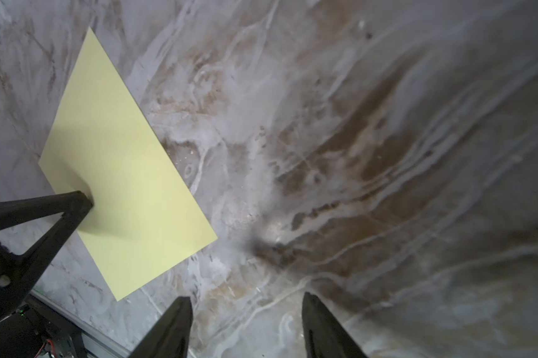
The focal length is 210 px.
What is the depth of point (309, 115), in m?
0.09
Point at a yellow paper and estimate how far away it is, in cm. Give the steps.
Pixel: (144, 227)
Opposite edges: (63, 96), (167, 269)
Size in pixels = √((167 − 63)² + (269 − 96)²) = 202 px
True size ≈ 14.5 cm
Depth = focal length × true size ÷ size in pixels = 210 × 14.5 ÷ 202 = 15.1 cm
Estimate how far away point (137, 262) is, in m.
0.17
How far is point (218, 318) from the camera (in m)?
0.14
